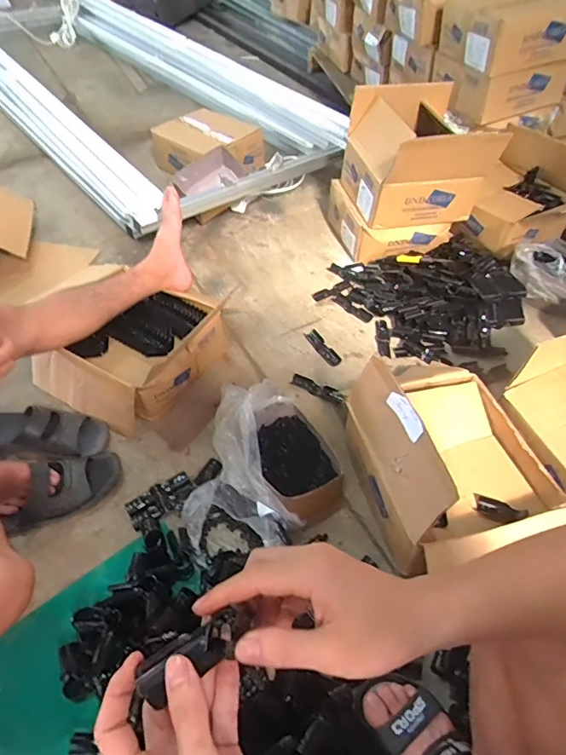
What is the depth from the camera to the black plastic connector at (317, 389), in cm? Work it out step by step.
Edges: (292, 377), (345, 401)
Actual size across the view ~ 13.7 cm
Size in pixels = sqrt((345 - 292)**2 + (401 - 377)**2) = 58 px
Focal length ~ 480 px
Depth = focal length * actual size / size in pixels = 480 * 13.7 / 58 = 113.4 cm
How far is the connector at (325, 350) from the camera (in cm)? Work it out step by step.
Edges: (308, 332), (338, 365)
Actual size across the view ~ 11.3 cm
Size in pixels = sqrt((338 - 308)**2 + (365 - 332)**2) = 45 px
Depth = focal length * actual size / size in pixels = 480 * 11.3 / 45 = 120.5 cm
